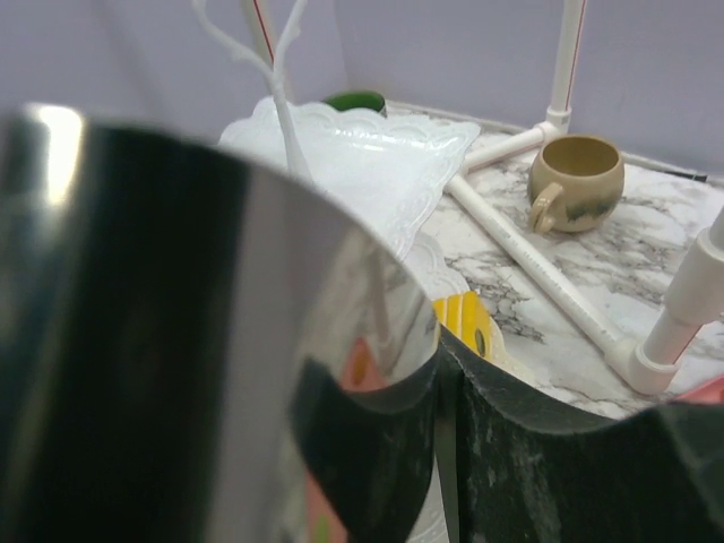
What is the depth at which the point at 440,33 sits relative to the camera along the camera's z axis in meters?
0.702

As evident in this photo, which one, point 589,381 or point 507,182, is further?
point 507,182

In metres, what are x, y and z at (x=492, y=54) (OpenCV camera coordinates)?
(0.193, -0.334, 0.668)

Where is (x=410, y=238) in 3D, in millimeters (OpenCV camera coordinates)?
(19, -16, 188)

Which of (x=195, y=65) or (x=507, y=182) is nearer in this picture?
(x=507, y=182)

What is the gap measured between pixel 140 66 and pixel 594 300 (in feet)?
2.140

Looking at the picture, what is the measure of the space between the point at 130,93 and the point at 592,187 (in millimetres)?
607

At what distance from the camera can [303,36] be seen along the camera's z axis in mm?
786

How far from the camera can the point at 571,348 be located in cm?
42.5

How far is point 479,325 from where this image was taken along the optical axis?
276 mm

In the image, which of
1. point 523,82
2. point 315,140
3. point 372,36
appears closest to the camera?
point 315,140

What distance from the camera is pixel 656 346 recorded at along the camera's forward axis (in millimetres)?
339

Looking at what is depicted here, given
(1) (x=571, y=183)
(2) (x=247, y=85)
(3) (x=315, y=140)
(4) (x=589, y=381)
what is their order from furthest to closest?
(2) (x=247, y=85) > (1) (x=571, y=183) > (4) (x=589, y=381) > (3) (x=315, y=140)

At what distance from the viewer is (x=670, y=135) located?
1.891 feet

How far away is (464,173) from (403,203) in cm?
44.2

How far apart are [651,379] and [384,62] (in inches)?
27.27

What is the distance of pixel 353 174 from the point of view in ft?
0.775

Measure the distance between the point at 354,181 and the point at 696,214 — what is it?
490mm

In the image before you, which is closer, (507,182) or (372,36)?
(507,182)

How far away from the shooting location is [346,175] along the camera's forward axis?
0.775ft

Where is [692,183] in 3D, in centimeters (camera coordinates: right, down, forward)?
(41.4, -11.5, 55.4)

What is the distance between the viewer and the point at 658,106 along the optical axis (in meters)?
0.564

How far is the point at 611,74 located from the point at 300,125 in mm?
506
